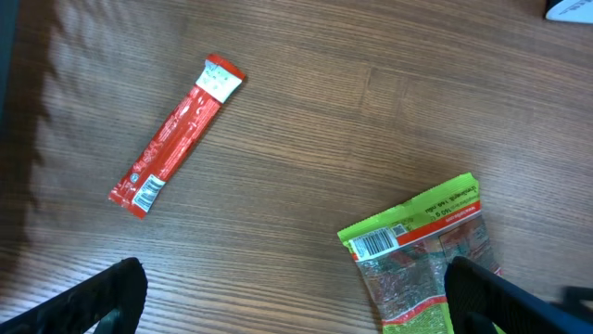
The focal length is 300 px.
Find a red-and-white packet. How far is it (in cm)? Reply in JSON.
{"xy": [136, 189], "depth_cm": 25.2}
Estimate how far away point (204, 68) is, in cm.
25.5
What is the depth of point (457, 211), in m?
0.283
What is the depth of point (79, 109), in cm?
24.8
